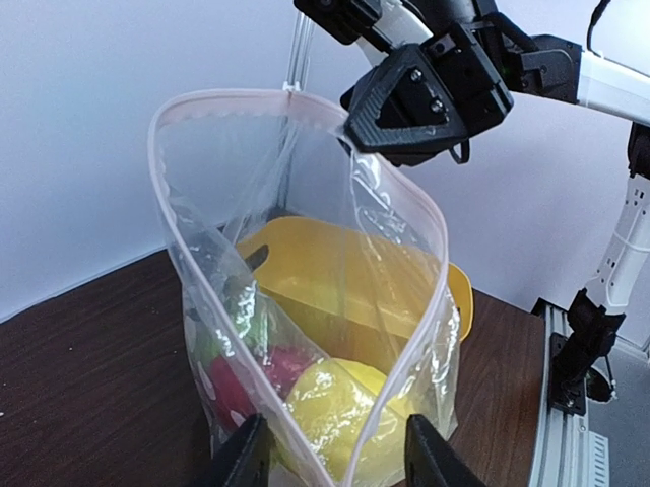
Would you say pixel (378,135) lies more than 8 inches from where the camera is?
no
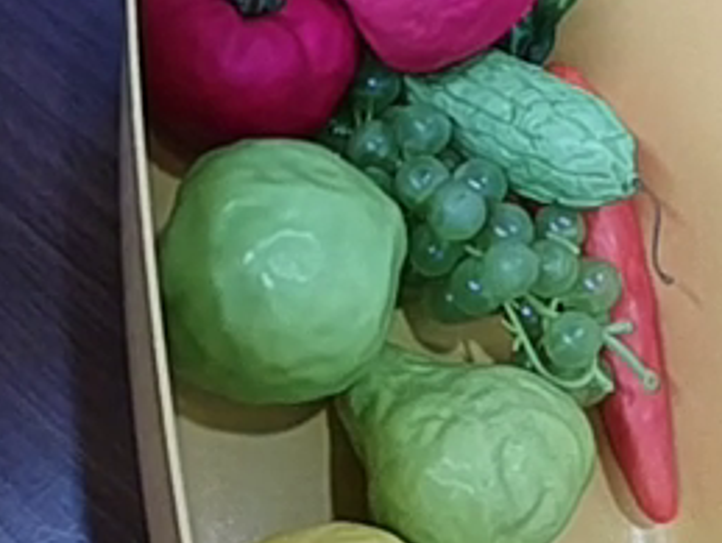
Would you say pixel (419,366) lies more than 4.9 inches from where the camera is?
yes
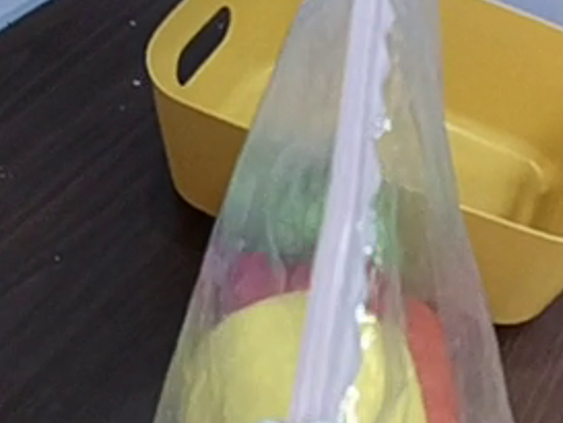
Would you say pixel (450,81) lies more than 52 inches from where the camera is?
no
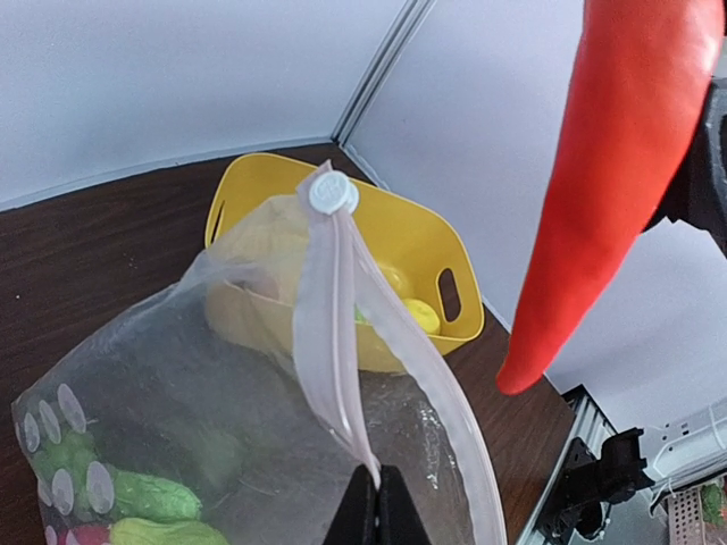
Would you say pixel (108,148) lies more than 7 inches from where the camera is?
yes
